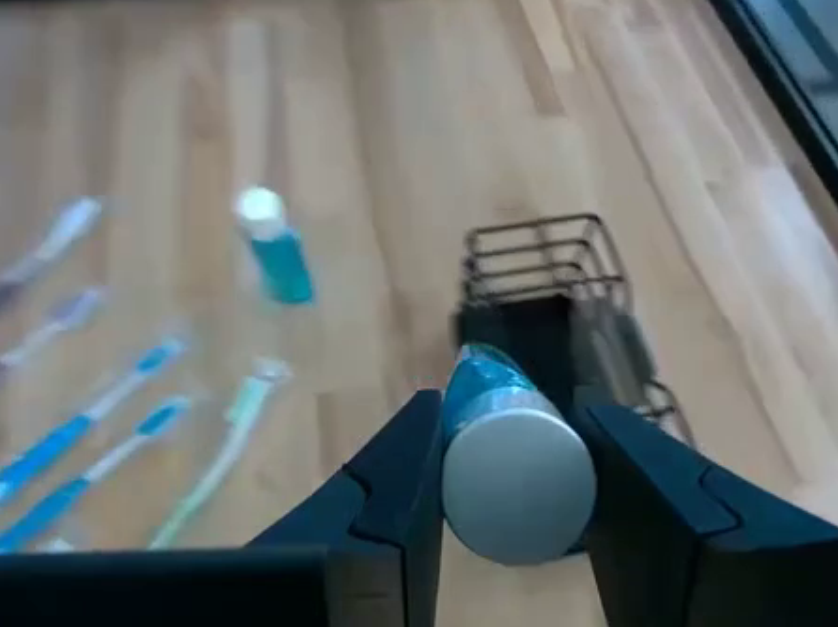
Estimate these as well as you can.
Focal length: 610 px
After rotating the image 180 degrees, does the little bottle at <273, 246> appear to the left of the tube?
no

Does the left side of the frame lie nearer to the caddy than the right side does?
no

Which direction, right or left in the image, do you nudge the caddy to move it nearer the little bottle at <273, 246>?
left

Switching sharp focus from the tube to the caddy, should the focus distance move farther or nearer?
farther

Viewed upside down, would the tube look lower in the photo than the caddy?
no

